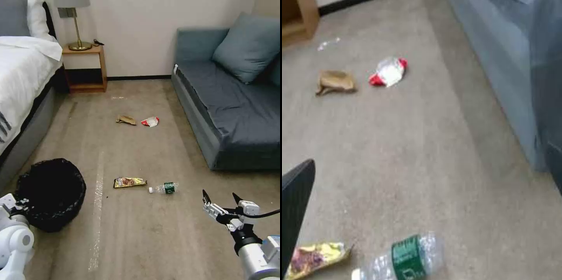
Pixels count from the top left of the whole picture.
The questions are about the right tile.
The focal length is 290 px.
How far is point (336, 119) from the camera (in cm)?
102.4
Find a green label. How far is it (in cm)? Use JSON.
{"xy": [399, 262], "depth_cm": 52.4}
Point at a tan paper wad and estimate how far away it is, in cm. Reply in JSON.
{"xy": [335, 81], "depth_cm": 113.3}
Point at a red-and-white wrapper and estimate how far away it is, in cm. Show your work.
Pixel: (388, 72)
Endpoints: (375, 72), (405, 72)
Apparent size = 405 - 375 = 30 px
Real size ~ 11.6 cm
Distance from the camera = focal length * real size / apparent size = 290 * 11.6 / 30 = 112.1 cm
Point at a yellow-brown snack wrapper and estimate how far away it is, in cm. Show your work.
Pixel: (314, 259)
Endpoints: (308, 245), (319, 269)
Apparent size = sqrt((319 - 308)**2 + (269 - 245)**2) = 26 px
Real size ~ 5.9 cm
Distance from the camera = focal length * real size / apparent size = 290 * 5.9 / 26 = 65.8 cm
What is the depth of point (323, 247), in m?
0.648
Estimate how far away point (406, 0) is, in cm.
174.4
